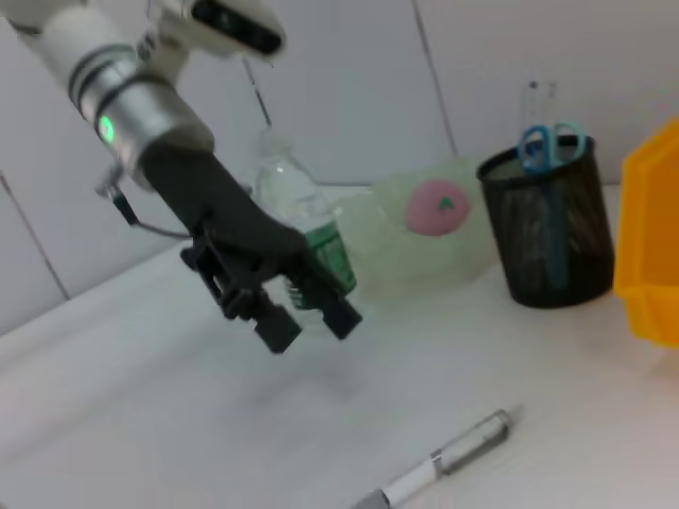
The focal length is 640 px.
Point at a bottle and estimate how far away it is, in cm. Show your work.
Position in the image: (289, 195)
Edges: (257, 148), (351, 291)
Apparent size = sqrt((351 - 257)**2 + (291 - 148)**2) = 171 px
True size ~ 14.1 cm
Depth = focal length * true size / apparent size = 640 * 14.1 / 171 = 52.8 cm
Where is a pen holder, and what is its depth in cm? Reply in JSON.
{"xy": [547, 216], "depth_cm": 44.0}
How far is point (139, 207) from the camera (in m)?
0.981
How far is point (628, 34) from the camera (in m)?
0.555
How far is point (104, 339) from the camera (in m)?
0.719
